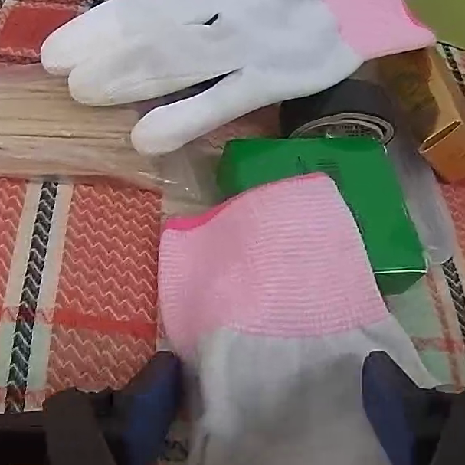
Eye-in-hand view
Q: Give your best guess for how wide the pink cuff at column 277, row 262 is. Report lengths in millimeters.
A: 65
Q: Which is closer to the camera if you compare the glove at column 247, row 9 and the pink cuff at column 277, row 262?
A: pink cuff
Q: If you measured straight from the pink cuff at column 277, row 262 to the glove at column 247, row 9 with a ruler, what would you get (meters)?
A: 0.101
